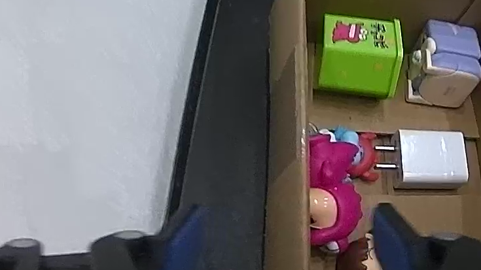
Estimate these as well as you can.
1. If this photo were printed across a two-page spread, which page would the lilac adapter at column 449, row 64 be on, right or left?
right
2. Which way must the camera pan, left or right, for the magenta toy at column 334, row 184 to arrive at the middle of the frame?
right
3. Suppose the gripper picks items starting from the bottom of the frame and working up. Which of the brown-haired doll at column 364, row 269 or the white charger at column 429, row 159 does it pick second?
the white charger
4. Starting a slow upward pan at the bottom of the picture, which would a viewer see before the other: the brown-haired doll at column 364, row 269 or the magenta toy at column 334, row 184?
the brown-haired doll
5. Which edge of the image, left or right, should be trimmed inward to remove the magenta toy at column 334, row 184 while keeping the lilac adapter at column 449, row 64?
left
